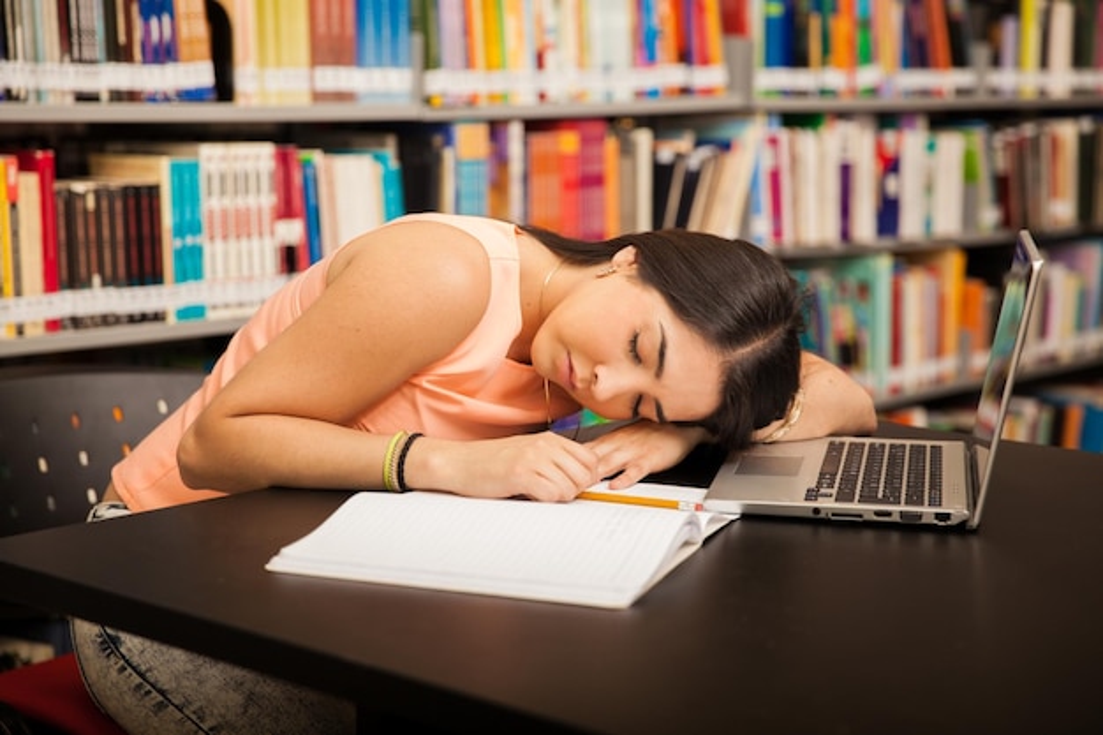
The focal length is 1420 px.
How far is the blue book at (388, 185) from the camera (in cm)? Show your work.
Edges: (382, 149), (398, 217)
Real size ≈ 13.5 cm
Size in pixels = √((398 - 382)² + (217 - 149)²) = 70 px
Distance from the camera = focal length · real size / size in pixels = 1420 · 13.5 / 70 = 273.9 cm
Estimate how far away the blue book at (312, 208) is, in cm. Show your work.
Edges: (307, 152), (315, 262)
Real size ≈ 20.4 cm
Size in pixels = √((315 - 307)² + (262 - 152)²) = 110 px
Distance from the camera = focal length · real size / size in pixels = 1420 · 20.4 / 110 = 263.3 cm
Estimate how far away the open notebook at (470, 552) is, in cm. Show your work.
Edges: (266, 569), (732, 517)
Real size ≈ 38.5 cm
Size in pixels = √((732 - 266)² + (569 - 517)²) = 469 px
Distance from the camera = focal length · real size / size in pixels = 1420 · 38.5 / 469 = 116.6 cm
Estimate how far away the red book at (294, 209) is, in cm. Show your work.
Edges: (285, 145), (295, 273)
Real size ≈ 23.3 cm
Size in pixels = √((295 - 285)² + (273 - 145)²) = 128 px
Distance from the camera = focal length · real size / size in pixels = 1420 · 23.3 / 128 = 258.5 cm
